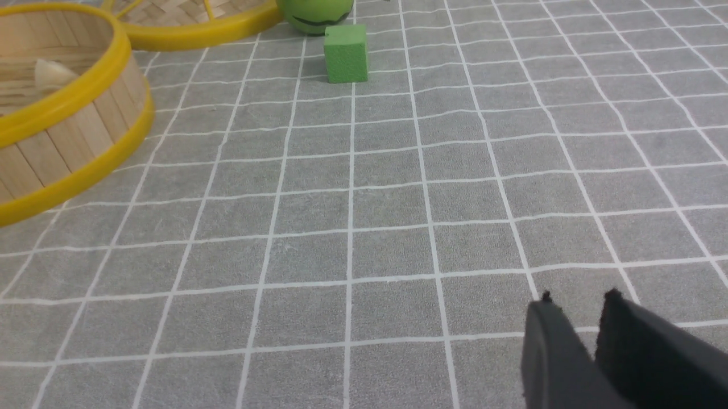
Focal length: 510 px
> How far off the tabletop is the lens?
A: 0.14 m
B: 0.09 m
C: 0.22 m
C
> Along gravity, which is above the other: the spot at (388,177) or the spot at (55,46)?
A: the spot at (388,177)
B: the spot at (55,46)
B
